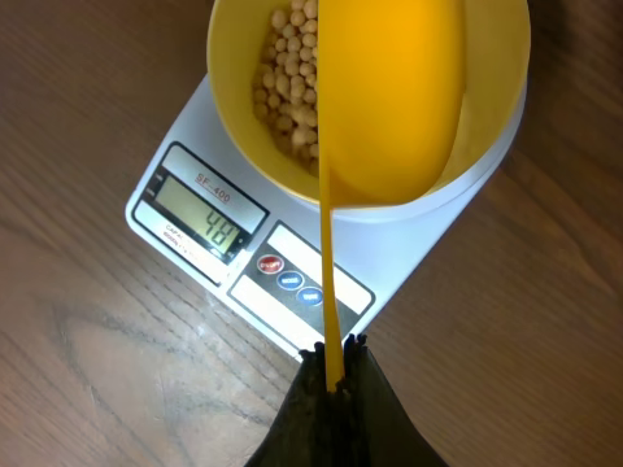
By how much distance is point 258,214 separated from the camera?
231 millimetres

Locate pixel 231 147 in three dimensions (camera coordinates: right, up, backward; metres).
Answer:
(-0.043, 0.046, -0.228)

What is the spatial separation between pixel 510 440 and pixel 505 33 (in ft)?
0.73

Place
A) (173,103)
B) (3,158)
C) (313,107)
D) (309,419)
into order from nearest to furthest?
(309,419) < (313,107) < (173,103) < (3,158)

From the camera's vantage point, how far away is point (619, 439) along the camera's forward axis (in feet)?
0.77

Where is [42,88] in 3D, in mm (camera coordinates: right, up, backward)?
(-168, 91, -266)

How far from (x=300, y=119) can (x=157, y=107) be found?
114 millimetres

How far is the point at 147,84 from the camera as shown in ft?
0.84

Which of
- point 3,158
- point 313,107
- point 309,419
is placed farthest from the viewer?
point 3,158

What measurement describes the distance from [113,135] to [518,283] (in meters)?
0.26

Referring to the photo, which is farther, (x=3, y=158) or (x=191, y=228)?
(x=3, y=158)

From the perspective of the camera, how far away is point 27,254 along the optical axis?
0.28 meters

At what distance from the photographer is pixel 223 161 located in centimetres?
23.0

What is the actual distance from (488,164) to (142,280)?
21.4 centimetres

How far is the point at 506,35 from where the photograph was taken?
148mm

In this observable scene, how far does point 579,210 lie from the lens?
0.23 meters

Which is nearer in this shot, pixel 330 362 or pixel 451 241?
pixel 330 362

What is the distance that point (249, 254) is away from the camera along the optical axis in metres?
0.24

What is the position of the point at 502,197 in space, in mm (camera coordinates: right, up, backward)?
(107, 20, -230)

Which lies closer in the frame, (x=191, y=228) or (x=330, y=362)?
(x=330, y=362)

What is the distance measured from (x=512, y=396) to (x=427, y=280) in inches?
3.31

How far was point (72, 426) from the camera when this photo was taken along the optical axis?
0.946 ft

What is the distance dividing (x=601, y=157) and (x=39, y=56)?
1.100 ft
